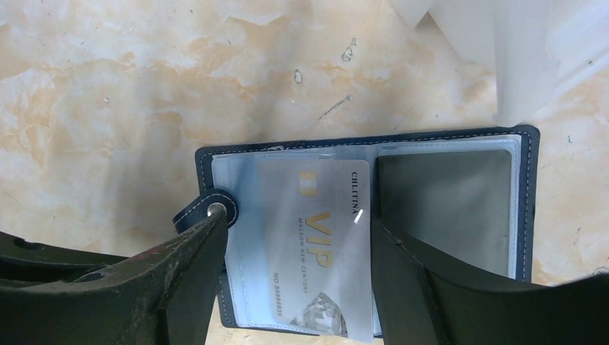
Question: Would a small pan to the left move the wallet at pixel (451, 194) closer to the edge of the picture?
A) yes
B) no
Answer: A

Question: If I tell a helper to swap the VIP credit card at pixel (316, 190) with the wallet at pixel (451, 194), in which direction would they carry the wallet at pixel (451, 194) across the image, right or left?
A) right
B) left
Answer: B

